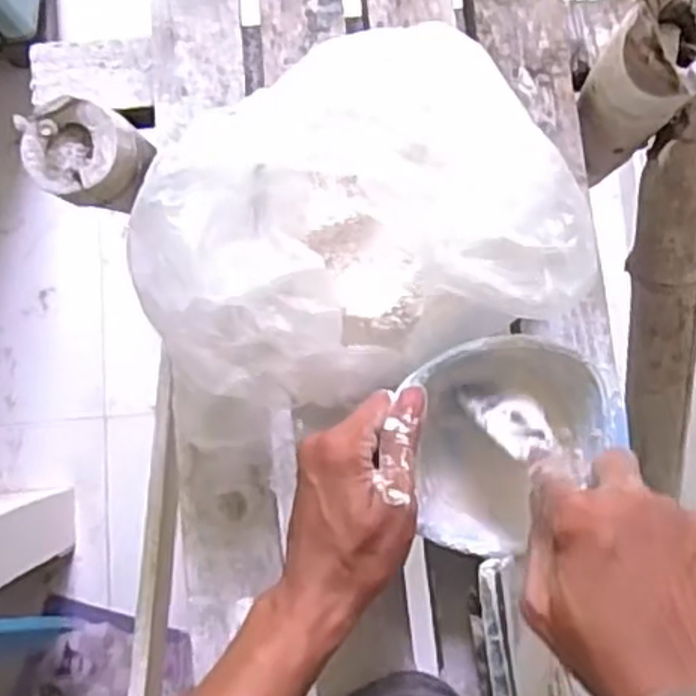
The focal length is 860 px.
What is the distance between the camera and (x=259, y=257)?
45.7 centimetres

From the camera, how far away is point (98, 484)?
1.633m

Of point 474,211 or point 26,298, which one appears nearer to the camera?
point 474,211

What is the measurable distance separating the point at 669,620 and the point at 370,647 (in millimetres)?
236

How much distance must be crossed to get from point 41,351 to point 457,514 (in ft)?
4.072

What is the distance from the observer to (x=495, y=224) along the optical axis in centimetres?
48.9

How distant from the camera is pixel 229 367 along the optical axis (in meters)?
0.498

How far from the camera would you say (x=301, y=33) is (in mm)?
574

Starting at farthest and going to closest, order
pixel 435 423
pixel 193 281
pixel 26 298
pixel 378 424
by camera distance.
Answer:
pixel 26 298 → pixel 435 423 → pixel 378 424 → pixel 193 281

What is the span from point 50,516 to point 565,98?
119.1 cm

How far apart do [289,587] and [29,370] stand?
1.259 metres

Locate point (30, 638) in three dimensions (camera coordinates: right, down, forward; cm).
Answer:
(-53.9, 48.8, 153.2)

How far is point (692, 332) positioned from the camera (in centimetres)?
70.7

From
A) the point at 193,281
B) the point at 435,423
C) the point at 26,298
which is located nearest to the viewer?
the point at 193,281

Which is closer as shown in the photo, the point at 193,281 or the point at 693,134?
the point at 193,281

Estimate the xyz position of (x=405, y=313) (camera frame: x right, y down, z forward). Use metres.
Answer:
(0.036, -0.022, 0.535)

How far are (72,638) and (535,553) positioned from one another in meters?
1.327

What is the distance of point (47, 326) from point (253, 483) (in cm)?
116.5

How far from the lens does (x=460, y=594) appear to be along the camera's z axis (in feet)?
1.855

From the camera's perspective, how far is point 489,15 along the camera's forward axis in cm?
57.5

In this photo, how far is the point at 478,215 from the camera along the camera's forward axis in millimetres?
495

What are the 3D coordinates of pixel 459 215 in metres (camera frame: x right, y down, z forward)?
(0.066, -0.079, 0.500)

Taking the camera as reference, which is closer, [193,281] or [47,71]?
[193,281]
